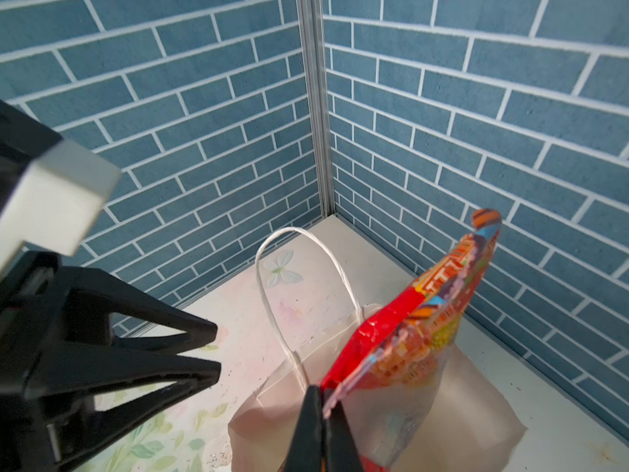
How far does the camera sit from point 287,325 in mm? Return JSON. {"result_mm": 553}
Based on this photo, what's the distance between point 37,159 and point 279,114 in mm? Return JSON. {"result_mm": 557}
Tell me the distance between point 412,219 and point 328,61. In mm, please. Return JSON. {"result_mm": 351}
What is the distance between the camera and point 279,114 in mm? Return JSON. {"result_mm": 592}
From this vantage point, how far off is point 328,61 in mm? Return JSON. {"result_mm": 556}
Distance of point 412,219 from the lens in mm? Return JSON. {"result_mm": 558}
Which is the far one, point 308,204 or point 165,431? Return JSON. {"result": "point 308,204"}
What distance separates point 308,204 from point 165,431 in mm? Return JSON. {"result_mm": 576}
